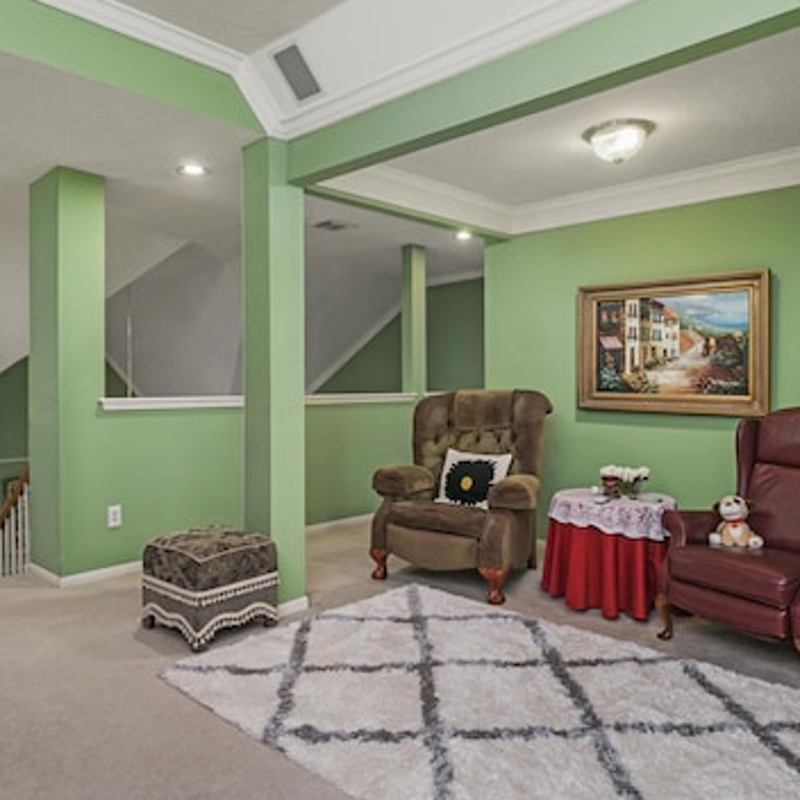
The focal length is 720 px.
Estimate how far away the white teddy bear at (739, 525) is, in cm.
317.2
